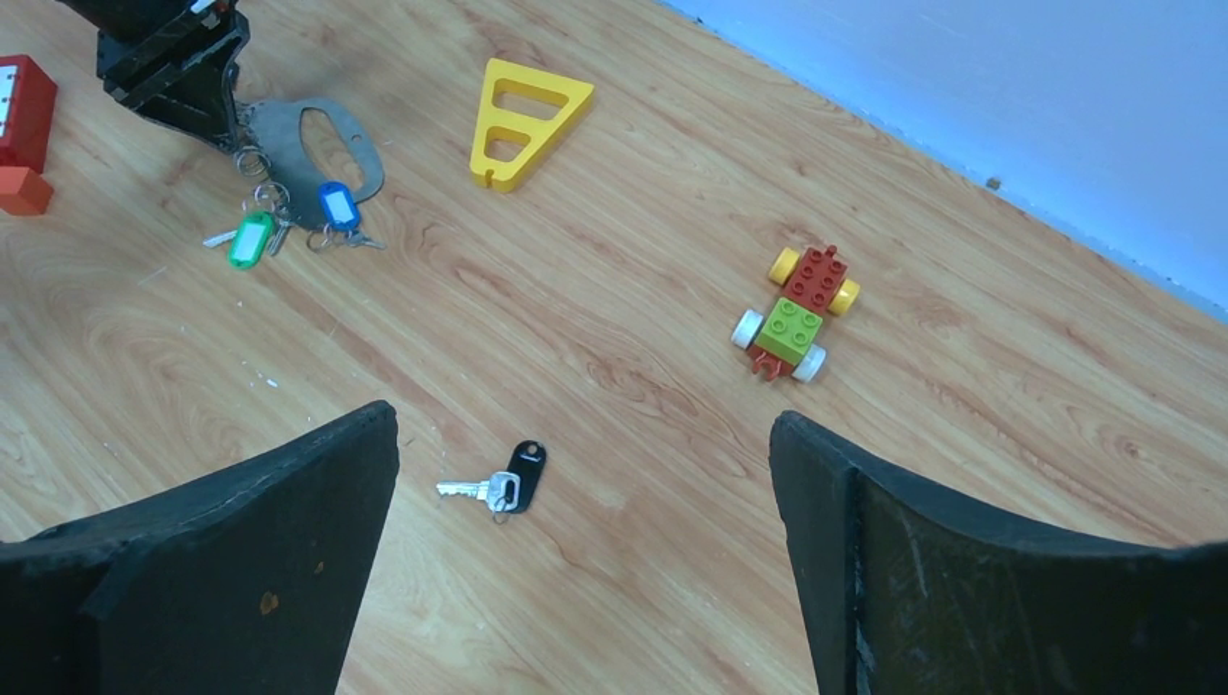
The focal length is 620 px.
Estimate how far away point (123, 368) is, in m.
0.417
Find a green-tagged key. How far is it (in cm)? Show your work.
Location: (258, 225)
Opposite edges: (235, 267), (264, 212)
Apparent size = √((264 − 235)² + (267 − 212)²) = 62 px
Real size ≈ 4.8 cm
Depth = focal length × real size / apparent size = 620 × 4.8 / 62 = 48.0 cm
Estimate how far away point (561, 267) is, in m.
0.473
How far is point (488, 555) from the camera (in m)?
0.381
